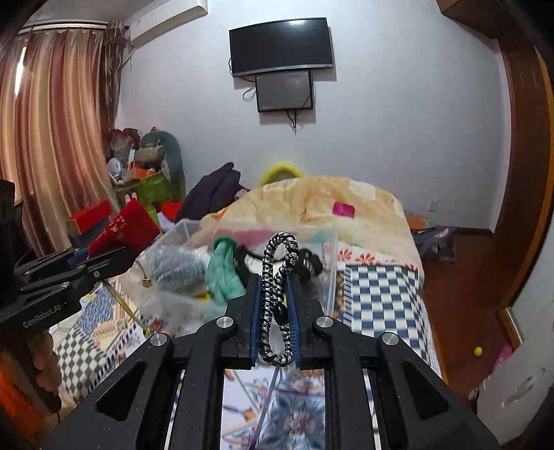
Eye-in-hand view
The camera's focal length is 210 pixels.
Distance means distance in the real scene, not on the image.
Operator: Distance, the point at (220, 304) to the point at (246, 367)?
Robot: Going straight from the point at (220, 304) to the point at (246, 367) covers 6.4 inches.
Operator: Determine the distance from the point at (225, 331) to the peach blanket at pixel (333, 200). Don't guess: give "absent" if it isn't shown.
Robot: The distance separating the point at (225, 331) and the peach blanket at pixel (333, 200) is roughly 30.6 inches.
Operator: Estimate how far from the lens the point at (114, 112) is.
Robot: The point at (114, 112) is at a depth of 58.9 inches.
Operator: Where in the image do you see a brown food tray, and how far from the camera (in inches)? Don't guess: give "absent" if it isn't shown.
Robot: absent
